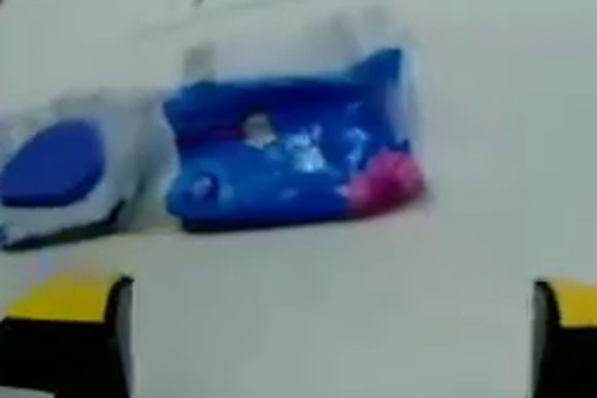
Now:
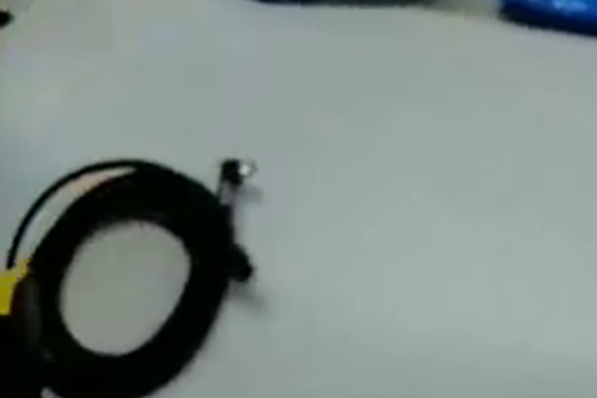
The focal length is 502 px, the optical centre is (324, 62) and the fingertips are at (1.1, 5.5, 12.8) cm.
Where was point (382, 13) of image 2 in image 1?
[95, 245]
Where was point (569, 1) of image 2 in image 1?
[235, 198]
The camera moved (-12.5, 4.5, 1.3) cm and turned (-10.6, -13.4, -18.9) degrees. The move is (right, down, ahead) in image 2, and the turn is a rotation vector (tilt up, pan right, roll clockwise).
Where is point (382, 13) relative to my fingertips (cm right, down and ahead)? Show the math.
Same point in image 1: (95, 245)
Lens distortion: too large to triangulate
Estimated depth ≈ 27.9 cm
Right of the camera = (x - centre x) × depth / focal length = (382 - 324) × 27.9 / 502 = 3.2 cm
Down from the camera = (y - centre y) × depth / focal length = (13 - 62) × 27.9 / 502 = -2.7 cm
From the fingertips = (right, down, depth) - fingertips = (3.2, -2.7, 27.9) - (1.1, 5.5, 12.8) = (2.1, -8.2, 15.1) cm
Between the fingers? no
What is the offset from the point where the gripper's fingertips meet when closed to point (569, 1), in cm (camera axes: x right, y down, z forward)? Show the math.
Same point in image 1: (235, 198)
Lens distortion: too large to triangulate
Estimated depth ≈ 23.3 cm
Right of the camera ≈ 12.5 cm
Down from the camera ≈ -3.1 cm
From the fingertips = (right, down, depth) - fingertips = (12.5, -3.1, 23.3) - (1.1, 5.5, 12.8) = (11.4, -8.6, 10.5) cm
Between the fingers? no
